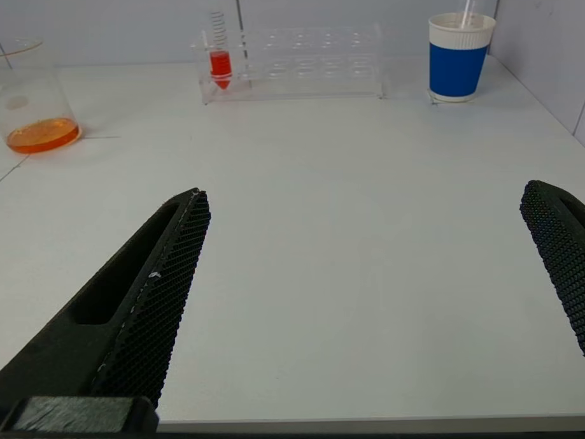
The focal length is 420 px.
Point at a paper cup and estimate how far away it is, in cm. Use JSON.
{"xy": [459, 46], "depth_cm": 47.1}
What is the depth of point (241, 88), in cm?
55.9
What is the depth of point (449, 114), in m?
0.50
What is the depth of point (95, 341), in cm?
7.2
